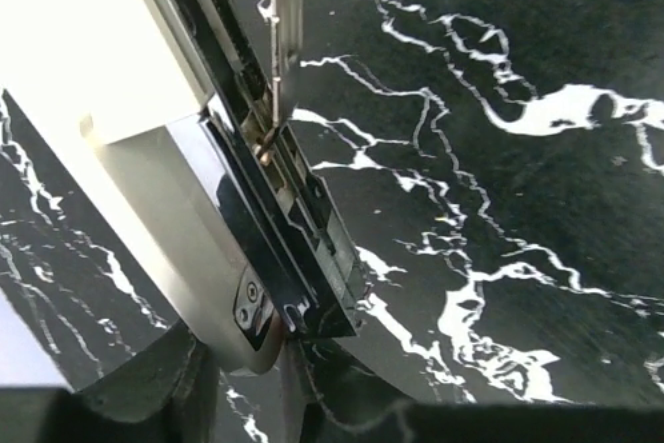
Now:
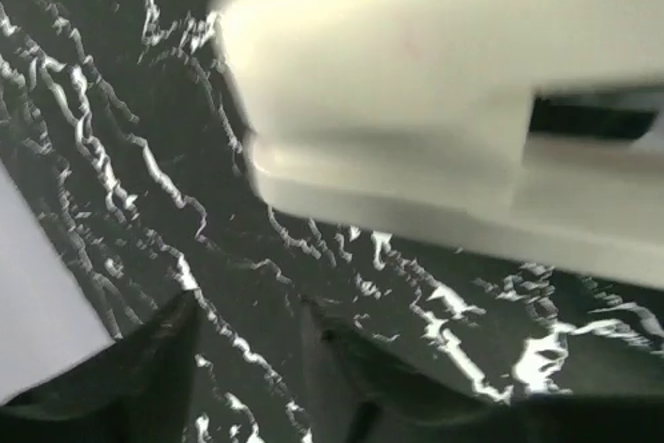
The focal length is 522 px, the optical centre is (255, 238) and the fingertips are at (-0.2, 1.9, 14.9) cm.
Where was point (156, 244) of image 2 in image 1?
[84, 245]
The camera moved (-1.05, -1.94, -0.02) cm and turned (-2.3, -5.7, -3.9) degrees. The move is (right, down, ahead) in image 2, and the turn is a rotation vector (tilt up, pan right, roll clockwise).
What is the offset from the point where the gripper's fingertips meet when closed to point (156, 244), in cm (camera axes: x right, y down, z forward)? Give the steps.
Match in image 1: (84, 245)
Lens distortion: small
With the camera's turn undone = (84, 245) rotated by (2.3, 5.7, 3.9) degrees = (140, 215)
Parallax in y = 215 − 244 = -29 px
Pixels from centre = 215 − 238 = -23 px
Depth = (focal length × move down − pixels from centre × move ahead) / parallax = (522 × (-1.94) − (-23) × (-0.02)) / (-29) = (-1012.68 − 0.46) / (-29) = -1013.14 / (-29) = 34.9 cm
Right of the camera = (x − centre x) × depth / focal length = (156 − 255) × 34.9 / 522 = -6.6 cm
Down from the camera = (y − centre y) × depth / focal length = (244 − 238) × 34.9 / 522 = 0.4 cm
From the fingertips = (right, down, depth) − fingertips = (-6.6, 0.4, 34.9) − (-0.2, 1.9, 14.9) = (-6.4, -1.5, 20.0) cm
Between the fingers? no
